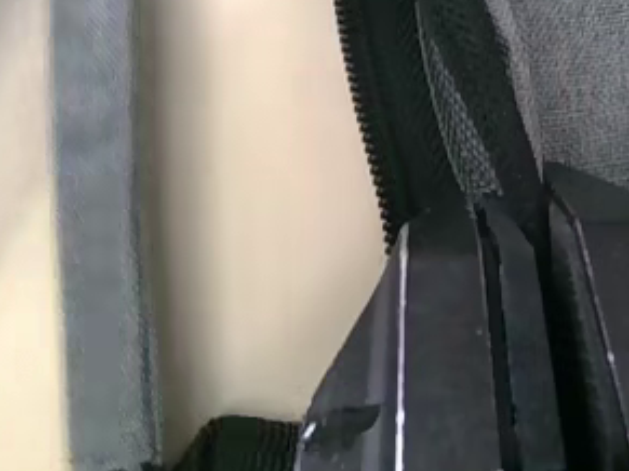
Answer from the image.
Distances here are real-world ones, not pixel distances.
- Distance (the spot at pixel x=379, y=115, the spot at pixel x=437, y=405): 5 cm
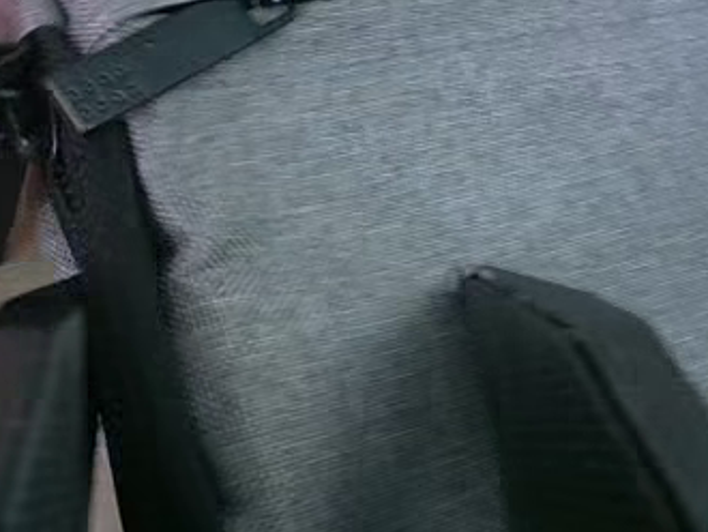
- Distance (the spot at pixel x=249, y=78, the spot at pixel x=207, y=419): 4 cm
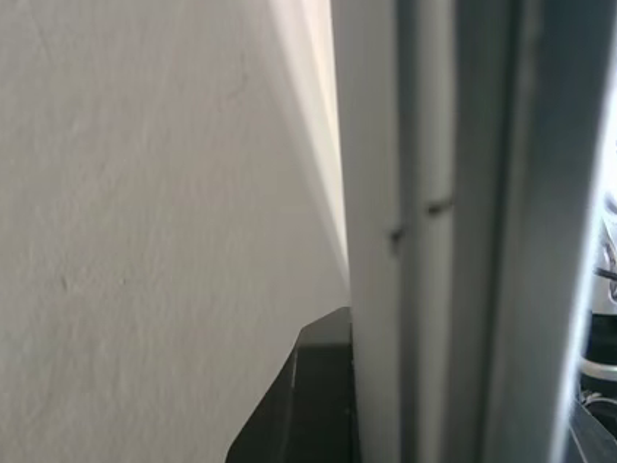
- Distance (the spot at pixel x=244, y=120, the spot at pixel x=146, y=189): 5 cm
